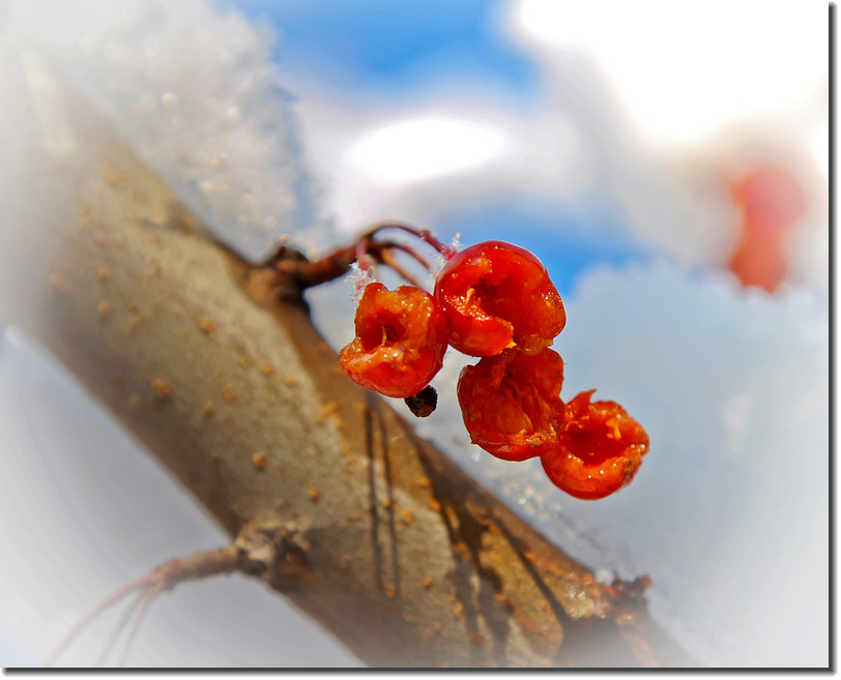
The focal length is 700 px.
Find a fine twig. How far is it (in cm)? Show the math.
Location: (151, 591)
Endpoints: (44, 663), (238, 548)
Size in pixels = √((238 − 44)² + (663 − 548)²) = 226 px
Actual size ≈ 2.0 cm
Distance from the camera = focal length × actual size ÷ size in pixels = 700 × 2.0 ÷ 226 = 6.2 cm
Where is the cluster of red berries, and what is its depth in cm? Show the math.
Location: (505, 371)
Endpoints: (369, 284), (634, 472)
Size in pixels = √((634 − 369)² + (472 − 284)²) = 325 px
Actual size ≈ 2.2 cm
Distance from the camera = focal length × actual size ÷ size in pixels = 700 × 2.2 ÷ 325 = 4.7 cm
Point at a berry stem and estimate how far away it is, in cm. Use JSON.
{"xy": [414, 232], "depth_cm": 5.4}
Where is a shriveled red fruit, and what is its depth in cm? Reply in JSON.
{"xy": [498, 300], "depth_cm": 4.7}
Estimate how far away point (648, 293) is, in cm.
8.4
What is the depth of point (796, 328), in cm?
8.3
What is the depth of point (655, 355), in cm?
8.0
